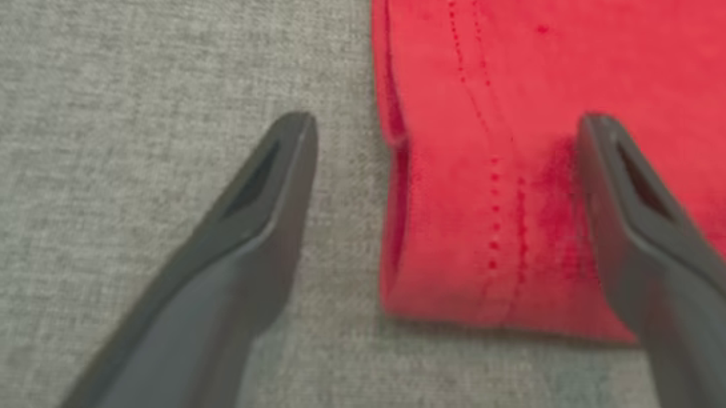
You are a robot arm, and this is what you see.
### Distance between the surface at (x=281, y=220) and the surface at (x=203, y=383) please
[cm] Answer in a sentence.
That's roughly 2.2 centimetres.

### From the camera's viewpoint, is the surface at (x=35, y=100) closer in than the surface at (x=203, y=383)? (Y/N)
N

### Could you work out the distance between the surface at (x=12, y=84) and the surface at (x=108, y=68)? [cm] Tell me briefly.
About 1.6 centimetres, straight-line.

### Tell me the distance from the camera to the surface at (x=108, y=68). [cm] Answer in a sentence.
It's 12.0 centimetres away.

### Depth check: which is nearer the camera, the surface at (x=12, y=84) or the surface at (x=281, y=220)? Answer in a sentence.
That's the surface at (x=281, y=220).

